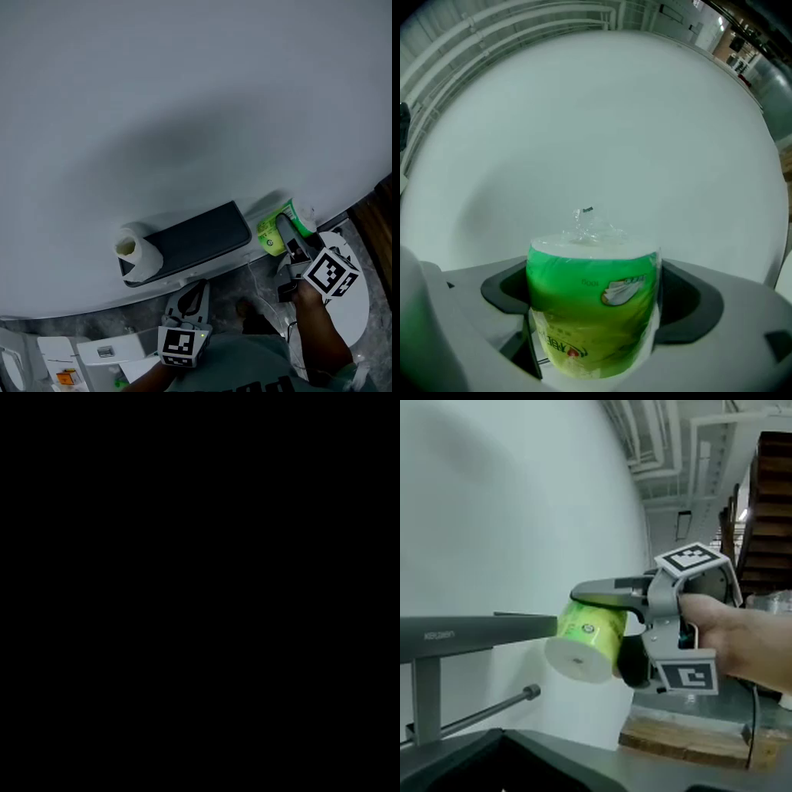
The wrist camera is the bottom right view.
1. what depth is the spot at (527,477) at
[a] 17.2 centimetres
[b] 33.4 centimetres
[b] 33.4 centimetres
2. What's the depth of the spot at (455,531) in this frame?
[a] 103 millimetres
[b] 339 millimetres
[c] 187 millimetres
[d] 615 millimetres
[c] 187 millimetres
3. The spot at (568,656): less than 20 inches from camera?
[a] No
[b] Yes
[b] Yes
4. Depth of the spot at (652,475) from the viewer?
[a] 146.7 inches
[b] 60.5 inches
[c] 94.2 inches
[c] 94.2 inches
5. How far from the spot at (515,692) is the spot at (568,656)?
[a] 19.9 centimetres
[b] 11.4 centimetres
[b] 11.4 centimetres
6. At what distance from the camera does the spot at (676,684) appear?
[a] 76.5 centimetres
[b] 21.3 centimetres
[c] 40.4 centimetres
[b] 21.3 centimetres
